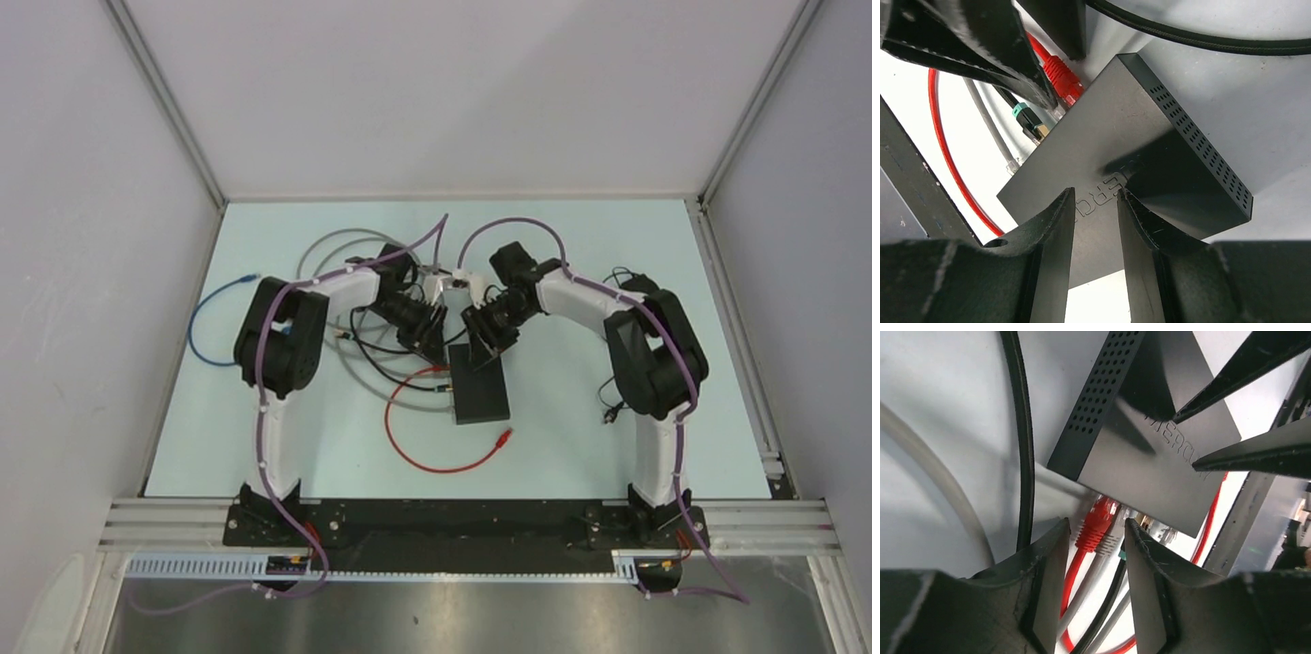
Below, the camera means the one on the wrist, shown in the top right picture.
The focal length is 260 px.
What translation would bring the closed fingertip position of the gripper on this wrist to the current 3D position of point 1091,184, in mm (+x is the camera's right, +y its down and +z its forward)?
(-3, -4, 15)

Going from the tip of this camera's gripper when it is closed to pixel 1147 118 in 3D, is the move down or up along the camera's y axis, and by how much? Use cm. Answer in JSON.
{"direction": "up", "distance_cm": 3.9}

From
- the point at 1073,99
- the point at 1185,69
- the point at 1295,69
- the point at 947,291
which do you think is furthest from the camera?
the point at 1073,99

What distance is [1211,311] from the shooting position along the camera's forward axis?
35 mm

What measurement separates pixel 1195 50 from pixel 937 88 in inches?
9.55

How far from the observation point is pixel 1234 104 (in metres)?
0.129

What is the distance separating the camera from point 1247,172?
0.450 feet

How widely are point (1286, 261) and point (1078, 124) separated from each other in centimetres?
12.9

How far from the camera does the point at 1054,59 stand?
0.520ft

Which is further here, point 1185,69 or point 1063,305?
point 1185,69

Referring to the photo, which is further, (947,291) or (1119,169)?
(1119,169)

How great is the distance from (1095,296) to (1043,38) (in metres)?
0.222

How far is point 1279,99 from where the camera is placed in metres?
0.119

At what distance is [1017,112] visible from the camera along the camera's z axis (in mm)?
186

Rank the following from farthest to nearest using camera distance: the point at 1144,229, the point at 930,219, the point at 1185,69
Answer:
the point at 930,219 → the point at 1185,69 → the point at 1144,229

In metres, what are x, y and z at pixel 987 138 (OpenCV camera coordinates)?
(-0.102, -0.023, 0.242)

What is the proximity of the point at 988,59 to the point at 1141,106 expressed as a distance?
71 mm

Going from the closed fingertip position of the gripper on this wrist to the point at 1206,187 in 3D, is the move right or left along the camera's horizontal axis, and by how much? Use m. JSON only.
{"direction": "right", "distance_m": 0.053}

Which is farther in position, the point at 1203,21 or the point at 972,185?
the point at 972,185

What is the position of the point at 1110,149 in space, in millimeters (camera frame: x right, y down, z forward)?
(7, -8, 147)

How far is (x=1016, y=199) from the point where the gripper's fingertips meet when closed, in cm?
9.0

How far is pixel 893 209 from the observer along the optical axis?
0.442 m

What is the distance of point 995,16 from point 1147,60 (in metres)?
0.090

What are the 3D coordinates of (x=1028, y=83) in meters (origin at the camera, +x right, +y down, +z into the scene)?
(-0.032, -0.037, 0.121)

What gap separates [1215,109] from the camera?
0.134m

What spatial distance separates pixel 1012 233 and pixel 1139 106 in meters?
0.082

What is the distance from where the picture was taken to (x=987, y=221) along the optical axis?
0.290 metres
